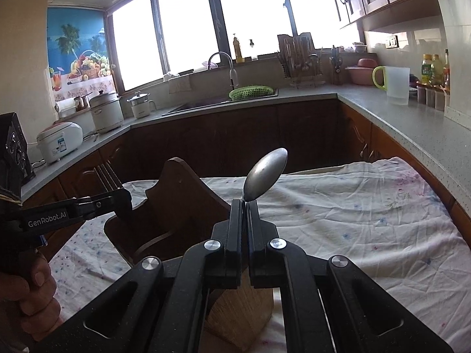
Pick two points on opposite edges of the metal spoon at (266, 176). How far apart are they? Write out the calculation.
Real size ~ 1.6 cm
Edge pixels: (254, 166), (274, 183)
Apparent size = sqrt((274 - 254)**2 + (183 - 166)**2) = 26 px
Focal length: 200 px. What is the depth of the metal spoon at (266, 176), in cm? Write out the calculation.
Depth = focal length * real size / apparent size = 200 * 1.6 / 26 = 12.3 cm
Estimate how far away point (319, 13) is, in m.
1.298
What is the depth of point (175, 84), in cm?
161.5
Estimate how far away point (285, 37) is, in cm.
124.0
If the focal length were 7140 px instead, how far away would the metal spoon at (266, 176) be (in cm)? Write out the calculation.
Depth = focal length * real size / apparent size = 7140 * 1.6 / 26 = 439.4 cm
